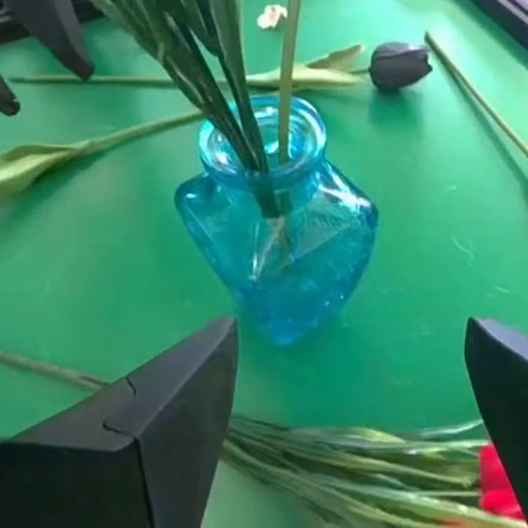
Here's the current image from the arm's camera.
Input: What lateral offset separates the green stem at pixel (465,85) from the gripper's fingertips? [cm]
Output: Should be 10.6 cm to the right.
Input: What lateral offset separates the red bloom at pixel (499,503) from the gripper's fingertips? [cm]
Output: Should be 5.9 cm to the right.
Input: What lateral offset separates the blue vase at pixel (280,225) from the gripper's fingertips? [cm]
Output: Should be 2.5 cm to the left.
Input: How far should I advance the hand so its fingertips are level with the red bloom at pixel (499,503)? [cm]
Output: 4.2 cm more.
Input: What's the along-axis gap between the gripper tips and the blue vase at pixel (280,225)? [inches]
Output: 3.2 in.
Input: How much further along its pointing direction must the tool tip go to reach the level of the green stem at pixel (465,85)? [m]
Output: Looks like 0.308 m.
